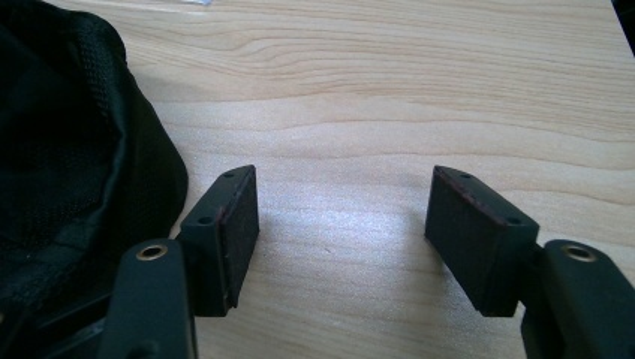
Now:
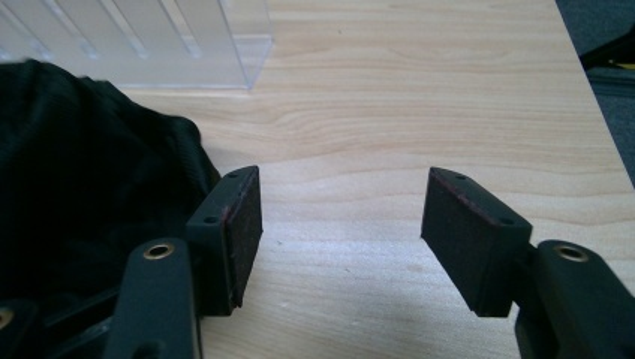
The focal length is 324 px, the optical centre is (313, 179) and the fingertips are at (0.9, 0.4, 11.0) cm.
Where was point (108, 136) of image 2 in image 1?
out of view
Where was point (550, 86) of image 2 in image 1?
[580, 34]
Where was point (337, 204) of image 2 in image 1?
[317, 161]
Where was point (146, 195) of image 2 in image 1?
[31, 131]
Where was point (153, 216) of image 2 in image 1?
[50, 165]
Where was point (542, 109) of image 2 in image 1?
[572, 62]
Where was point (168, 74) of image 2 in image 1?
out of view
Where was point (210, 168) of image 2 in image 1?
[135, 95]
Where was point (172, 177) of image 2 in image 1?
[78, 107]
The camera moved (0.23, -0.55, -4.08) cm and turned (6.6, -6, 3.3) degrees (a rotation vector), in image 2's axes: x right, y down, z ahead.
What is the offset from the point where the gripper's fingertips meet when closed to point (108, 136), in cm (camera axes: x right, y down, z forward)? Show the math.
In image 1: out of view, so can't triangulate
Depth ≈ 12.7 cm
Right of the camera = (x - centre x) * depth / focal length = (108 - 313) * 12.7 / 324 = -8.0 cm
Down from the camera = (y - centre y) * depth / focal length = (136 - 179) * 12.7 / 324 = -1.7 cm
Offset = (right, down, depth) - fingertips = (-8.0, -1.7, 12.7) - (0.9, 0.4, 11.0) = (-8.9, -2.1, 1.7) cm
Would closing now pinch that exact spot? no
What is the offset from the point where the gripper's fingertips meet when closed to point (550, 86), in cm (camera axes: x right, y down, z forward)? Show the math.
In image 1: (580, 34)
Lens distortion: small
With the camera's turn undone = (580, 34) rotated by (-6.6, 6, -3.3) degrees = (619, 49)
Disparity in x = 619 - 550 = 69 px
Pixels from centre = 619 - 313 = 306 px
Depth = (focal length * move right - pixels from centre * move ahead) / disparity = (324 * 0.23 - 306 * (-4.08)) / 69 = (74.52 - (-1248.48)) / 69 = 1323 / 69 = 19.2 cm
Right of the camera ≈ 14.2 cm
Down from the camera ≈ -5.6 cm
Offset = (right, down, depth) - fingertips = (14.2, -5.6, 19.2) - (0.9, 0.4, 11.0) = (13.3, -6.0, 8.2) cm
Would closing now pinch that exact spot? no
